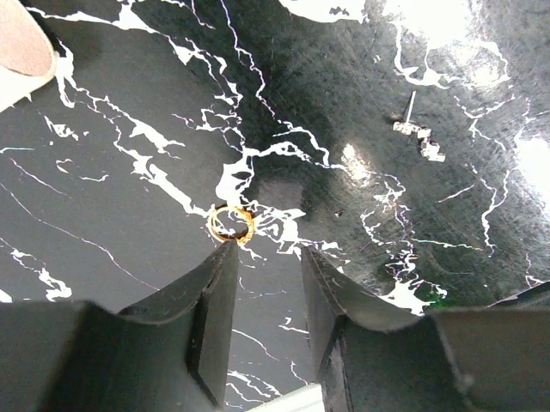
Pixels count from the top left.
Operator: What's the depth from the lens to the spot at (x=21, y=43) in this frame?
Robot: 107 mm
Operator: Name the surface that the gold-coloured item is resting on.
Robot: A black surface with white marbling
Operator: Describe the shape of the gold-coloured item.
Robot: It is a round ring with an open centre.
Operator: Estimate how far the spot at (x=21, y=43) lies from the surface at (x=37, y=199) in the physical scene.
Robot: 81 mm
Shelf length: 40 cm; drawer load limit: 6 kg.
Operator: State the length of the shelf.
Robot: 40 cm
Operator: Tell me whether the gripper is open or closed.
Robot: The gripper is open.
